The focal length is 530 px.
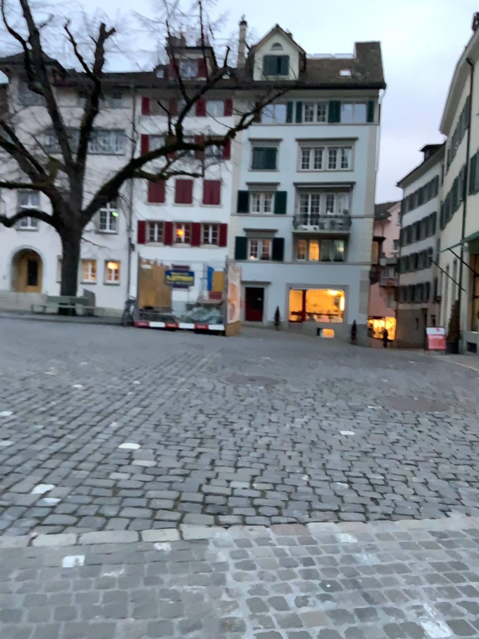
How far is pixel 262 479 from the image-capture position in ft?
12.2

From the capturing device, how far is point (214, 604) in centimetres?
216

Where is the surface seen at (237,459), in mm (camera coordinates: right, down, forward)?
(-12, 1135, 4129)

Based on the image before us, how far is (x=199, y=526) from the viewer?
9.50 ft

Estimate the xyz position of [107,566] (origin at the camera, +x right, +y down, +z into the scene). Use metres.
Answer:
(-0.59, 1.14, 2.40)

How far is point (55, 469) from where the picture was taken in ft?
12.1

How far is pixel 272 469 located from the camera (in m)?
3.94

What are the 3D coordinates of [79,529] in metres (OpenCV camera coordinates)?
(-0.83, 1.13, 2.78)

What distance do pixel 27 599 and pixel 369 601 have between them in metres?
1.39

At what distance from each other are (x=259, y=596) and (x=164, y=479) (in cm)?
151

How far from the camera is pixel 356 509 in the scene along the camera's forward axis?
10.7 feet

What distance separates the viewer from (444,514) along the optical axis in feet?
10.6

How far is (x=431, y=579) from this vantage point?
244 cm

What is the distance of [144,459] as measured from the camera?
157 inches
